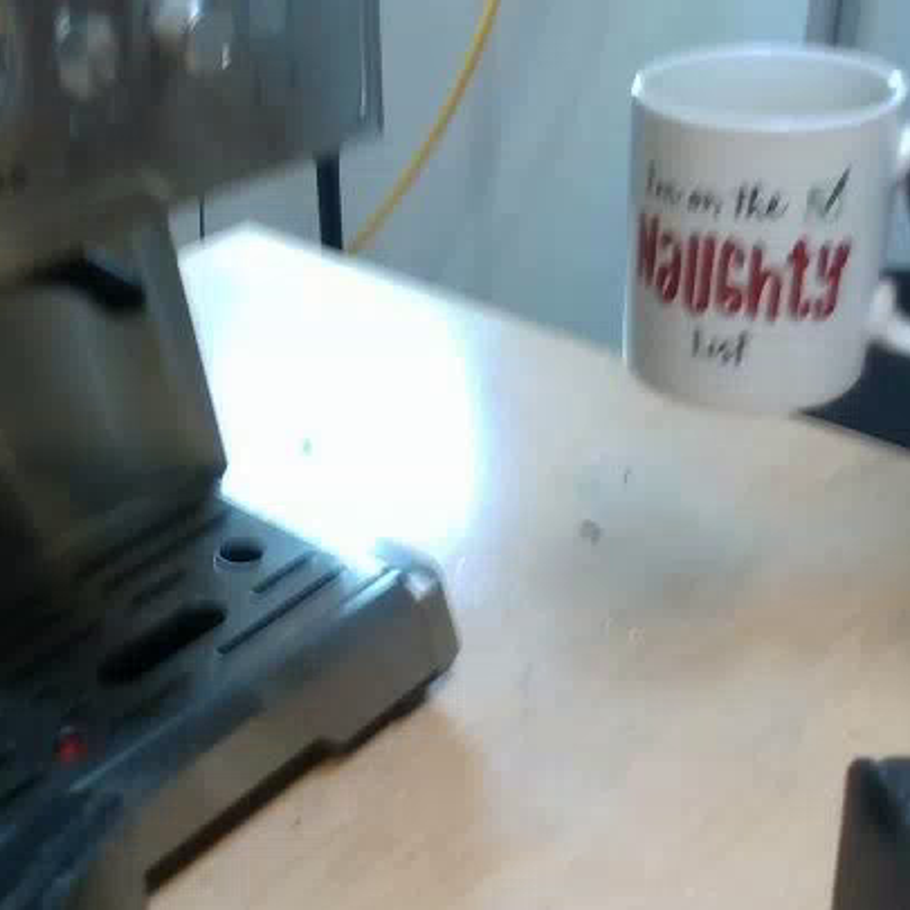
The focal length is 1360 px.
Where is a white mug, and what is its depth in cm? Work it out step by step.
Location: (765, 225)
Edges: (826, 403), (839, 50)
Apparent size = sqrt((839 - 826)**2 + (403 - 50)**2) = 353 px
True size ~ 11.1 cm
Distance from the camera = focal length * true size / apparent size = 1360 * 11.1 / 353 = 42.8 cm
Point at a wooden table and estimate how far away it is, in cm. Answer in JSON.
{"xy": [654, 738], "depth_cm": 53.1}
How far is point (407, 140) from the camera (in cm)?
163.3
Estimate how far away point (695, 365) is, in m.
0.431
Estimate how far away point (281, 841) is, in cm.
48.7
